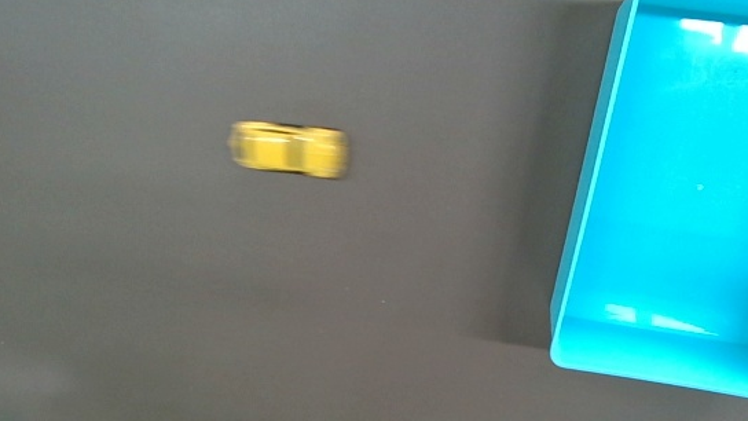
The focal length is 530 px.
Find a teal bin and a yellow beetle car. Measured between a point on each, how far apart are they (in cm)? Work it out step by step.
Teal bin: pixel (704, 278), depth ≈ 53.4 cm
Yellow beetle car: pixel (261, 145), depth ≈ 54.4 cm
Offset across the image ≈ 47.0 cm
Depth offset = 54.4 - 53.4 = 1.0 cm
Distance = √(offset across the image² + depth offset²) = √(47.0² + 1.0²) = 47.0 cm
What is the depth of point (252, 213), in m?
0.57
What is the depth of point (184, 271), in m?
0.61
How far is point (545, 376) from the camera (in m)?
0.59
